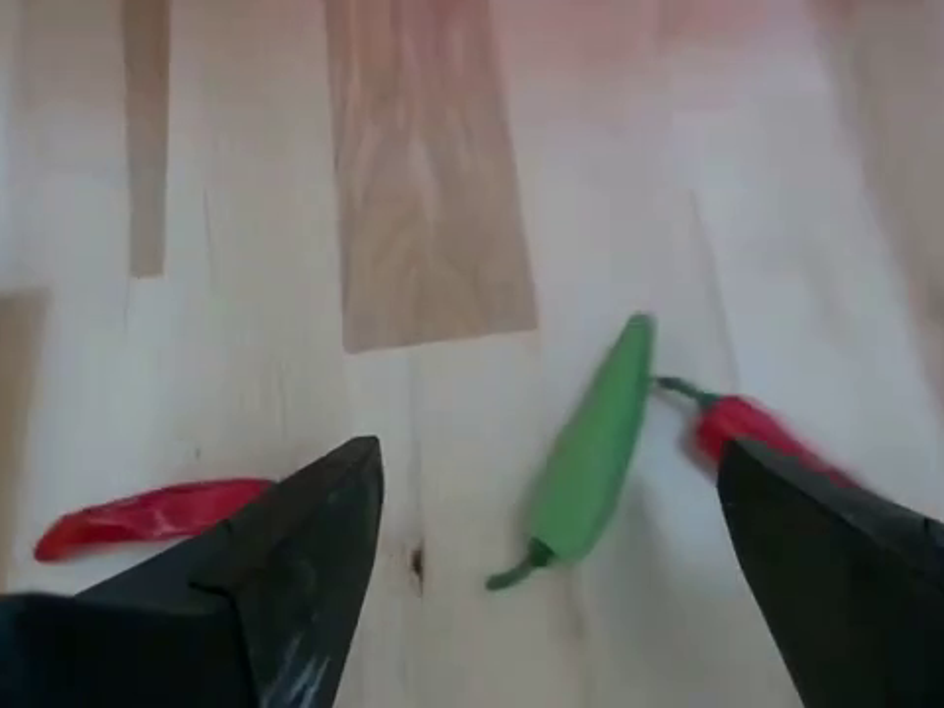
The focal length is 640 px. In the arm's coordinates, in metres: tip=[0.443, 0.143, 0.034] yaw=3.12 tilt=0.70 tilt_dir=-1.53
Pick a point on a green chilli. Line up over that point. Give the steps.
Green chilli: pixel (592, 463)
Spot straight below the gripper: (549, 485)
Error right in the image ≈ 0.009 m
Error up in the image ≈ 0.004 m
Image right, in the arm's axes = (cos(yaw), sin(yaw)) = (cos(3.12), sin(3.12)) = (-1.000, 0.022)
Image up, in the arm's axes = (-sin(yaw), cos(yaw)) = (-0.022, -1.000)
Move = error right × image right + error up × image up = 0.009 × (-1.000, 0.022) + 0.004 × (-0.022, -1.000) = (-0.009, -0.004) m
Target = tip + move = (0.443, 0.143) + (-0.009, -0.004) = (0.434, 0.139) m
Length of the move = √((-0.009)² + (-0.004)²) = 0.010 m
Lined up before moving (within 0.02 m)? 0.010 < 0.02, so yes
